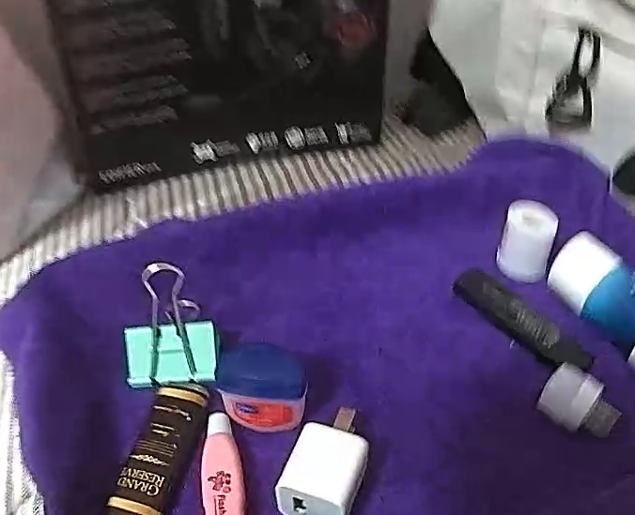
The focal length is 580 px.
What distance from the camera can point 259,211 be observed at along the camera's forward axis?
30.4 cm

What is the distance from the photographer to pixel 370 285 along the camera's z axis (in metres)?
0.303

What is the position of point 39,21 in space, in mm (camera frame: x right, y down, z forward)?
(-166, -162, 315)

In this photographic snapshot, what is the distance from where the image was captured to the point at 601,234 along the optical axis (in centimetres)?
32.7

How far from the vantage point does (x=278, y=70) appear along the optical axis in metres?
0.370

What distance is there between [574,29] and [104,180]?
321 millimetres

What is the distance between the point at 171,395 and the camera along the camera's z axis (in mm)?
238

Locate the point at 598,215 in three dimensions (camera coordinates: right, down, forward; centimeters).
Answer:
(17.0, -3.6, 32.8)

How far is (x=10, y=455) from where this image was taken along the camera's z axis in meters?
0.232

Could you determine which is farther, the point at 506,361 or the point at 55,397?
the point at 506,361

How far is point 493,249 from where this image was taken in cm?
32.9

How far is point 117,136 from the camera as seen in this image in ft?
1.202

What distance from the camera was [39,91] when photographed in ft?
1.069

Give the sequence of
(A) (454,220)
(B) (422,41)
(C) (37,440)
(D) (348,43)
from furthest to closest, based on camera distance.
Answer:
(B) (422,41), (D) (348,43), (A) (454,220), (C) (37,440)

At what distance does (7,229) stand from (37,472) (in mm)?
201

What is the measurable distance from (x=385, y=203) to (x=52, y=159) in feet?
0.713

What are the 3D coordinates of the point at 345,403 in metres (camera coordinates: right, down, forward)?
(0.012, 0.063, 0.244)

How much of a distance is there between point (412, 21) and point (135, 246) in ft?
1.019

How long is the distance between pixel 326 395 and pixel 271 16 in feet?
0.785

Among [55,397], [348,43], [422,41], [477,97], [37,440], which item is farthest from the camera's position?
[422,41]

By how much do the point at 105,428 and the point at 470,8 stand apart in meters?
0.359

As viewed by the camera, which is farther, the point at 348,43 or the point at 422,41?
the point at 422,41
